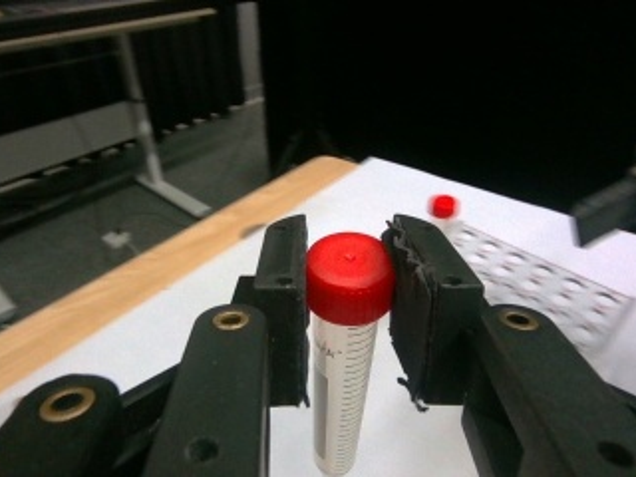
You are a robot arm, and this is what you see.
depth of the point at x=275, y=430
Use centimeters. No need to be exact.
32 centimeters
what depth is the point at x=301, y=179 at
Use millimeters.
684 millimeters
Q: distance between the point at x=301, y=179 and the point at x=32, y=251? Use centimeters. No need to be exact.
131 centimeters
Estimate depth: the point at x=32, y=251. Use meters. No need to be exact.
1.52 meters
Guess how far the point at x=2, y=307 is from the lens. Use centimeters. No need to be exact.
125 centimeters
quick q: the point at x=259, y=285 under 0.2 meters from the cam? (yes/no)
yes
